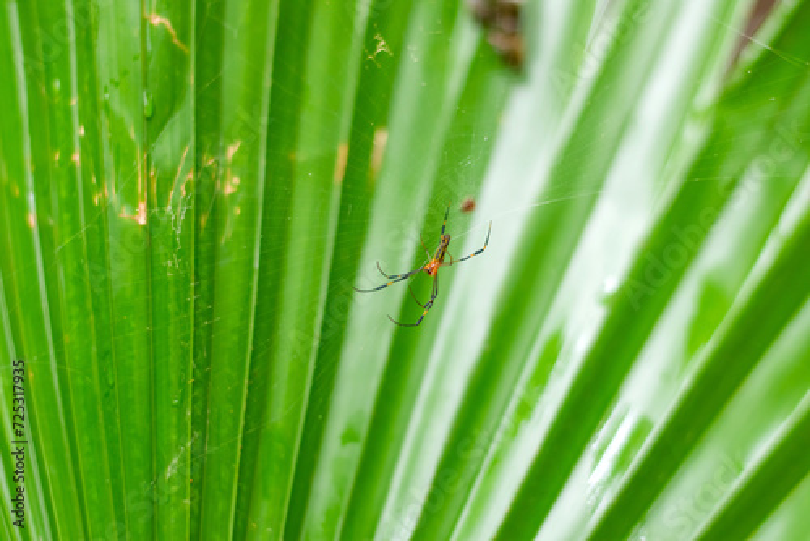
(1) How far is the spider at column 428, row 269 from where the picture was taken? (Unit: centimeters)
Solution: The camera is 24.4 cm from the spider at column 428, row 269.
